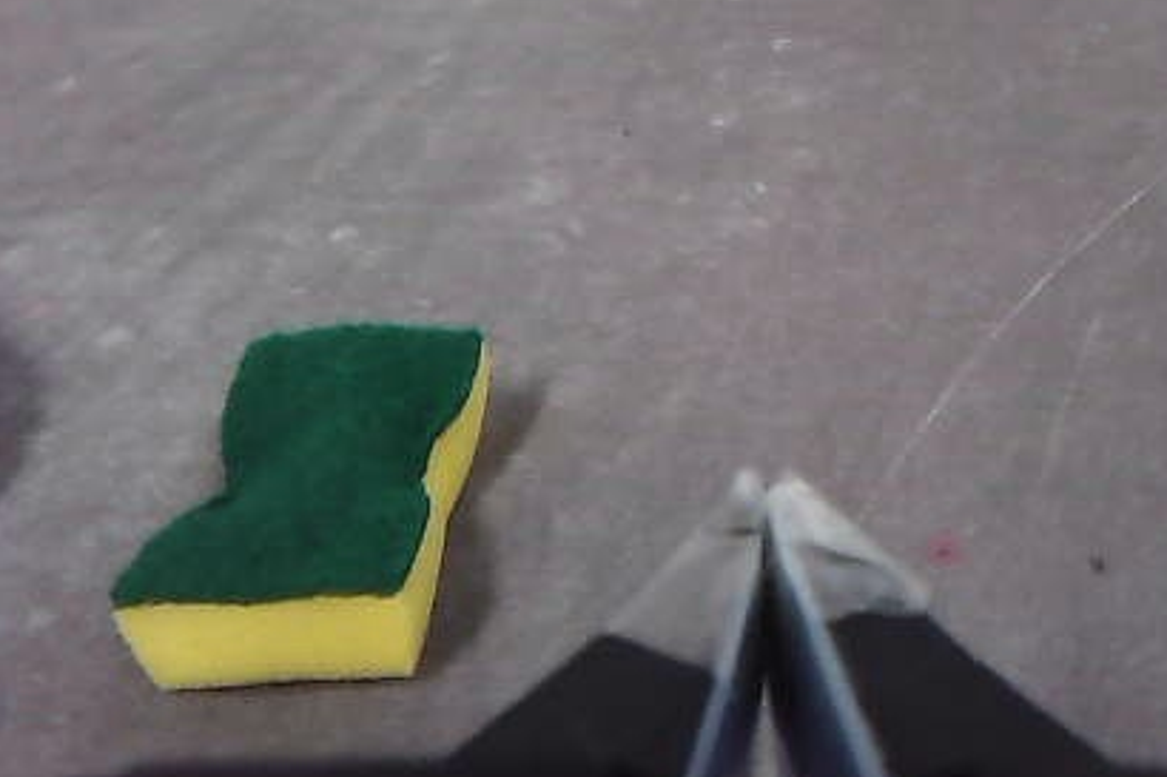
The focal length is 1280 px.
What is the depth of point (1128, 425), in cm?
35.7
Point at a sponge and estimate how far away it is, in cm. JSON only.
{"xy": [300, 573], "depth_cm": 29.0}
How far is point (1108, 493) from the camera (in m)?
0.34
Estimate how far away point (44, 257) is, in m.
0.49
